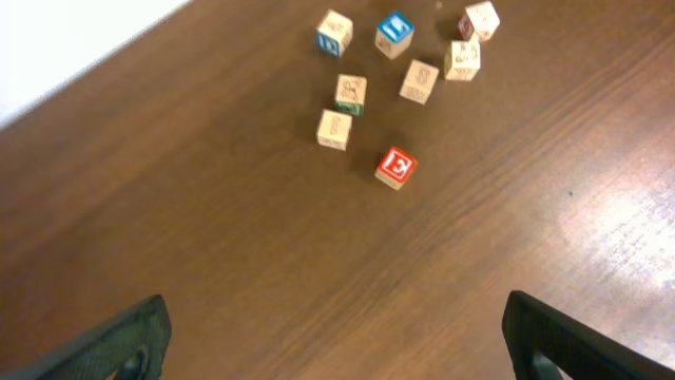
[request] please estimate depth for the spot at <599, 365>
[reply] 0.062 m
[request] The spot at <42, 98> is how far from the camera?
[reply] 0.401 m
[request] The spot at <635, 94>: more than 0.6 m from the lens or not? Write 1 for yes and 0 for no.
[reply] 0
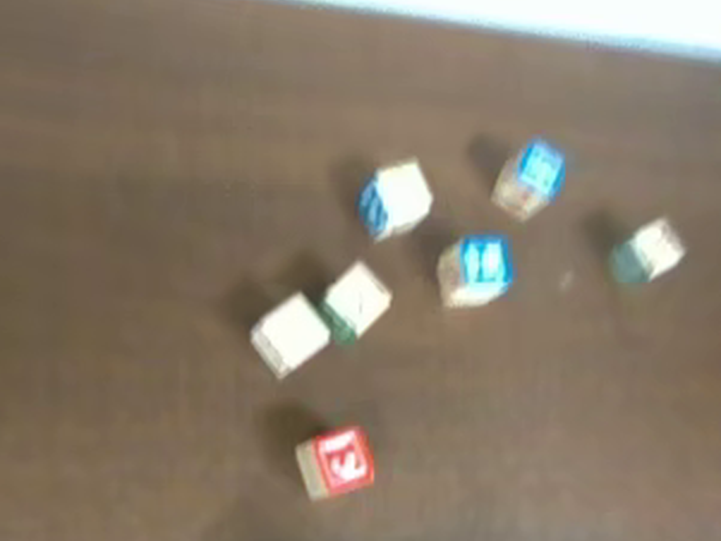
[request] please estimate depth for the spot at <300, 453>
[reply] 0.434 m
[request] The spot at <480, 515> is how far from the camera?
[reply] 0.473 m
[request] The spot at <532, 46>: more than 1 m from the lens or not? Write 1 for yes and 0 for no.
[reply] 0
